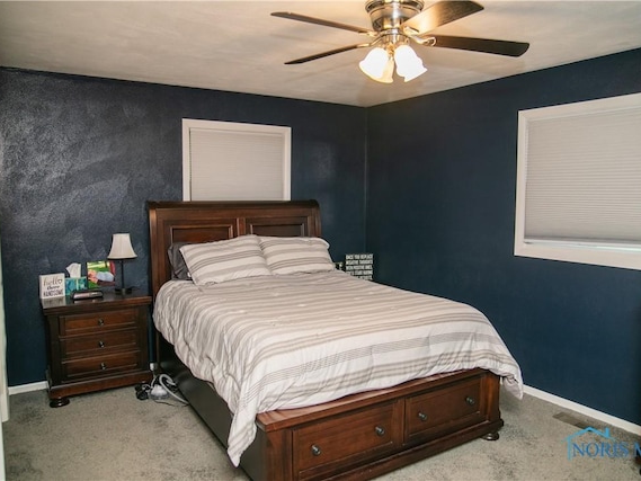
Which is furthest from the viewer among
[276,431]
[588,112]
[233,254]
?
[233,254]

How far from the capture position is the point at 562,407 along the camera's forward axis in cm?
356

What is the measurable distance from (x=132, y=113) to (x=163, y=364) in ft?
6.70

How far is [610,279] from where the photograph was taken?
3276 mm

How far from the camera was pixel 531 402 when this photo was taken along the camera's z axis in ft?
11.9

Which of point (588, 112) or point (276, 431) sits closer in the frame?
point (276, 431)

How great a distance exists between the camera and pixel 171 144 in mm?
4278

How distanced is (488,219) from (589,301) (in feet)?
3.34

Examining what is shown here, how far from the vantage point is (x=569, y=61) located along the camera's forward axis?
11.1 ft

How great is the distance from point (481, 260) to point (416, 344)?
1.68 meters

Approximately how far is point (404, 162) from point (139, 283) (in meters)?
2.67

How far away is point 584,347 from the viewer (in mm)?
3445

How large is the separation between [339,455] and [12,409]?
95.5 inches

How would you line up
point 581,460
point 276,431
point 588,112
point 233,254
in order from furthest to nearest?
1. point 233,254
2. point 588,112
3. point 581,460
4. point 276,431

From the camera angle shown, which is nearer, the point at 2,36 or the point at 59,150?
the point at 2,36

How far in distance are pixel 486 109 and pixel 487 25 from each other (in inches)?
57.0

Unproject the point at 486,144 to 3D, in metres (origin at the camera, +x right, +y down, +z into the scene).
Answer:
(1.35, -0.78, 4.08)

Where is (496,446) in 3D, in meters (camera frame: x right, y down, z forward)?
(1.04, 1.22, 2.96)

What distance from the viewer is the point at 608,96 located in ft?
10.6

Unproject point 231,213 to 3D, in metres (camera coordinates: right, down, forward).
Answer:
(-0.78, -0.24, 4.41)

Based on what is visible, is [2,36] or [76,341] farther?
[76,341]

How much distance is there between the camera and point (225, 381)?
8.51ft

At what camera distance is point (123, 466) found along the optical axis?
2.75 meters
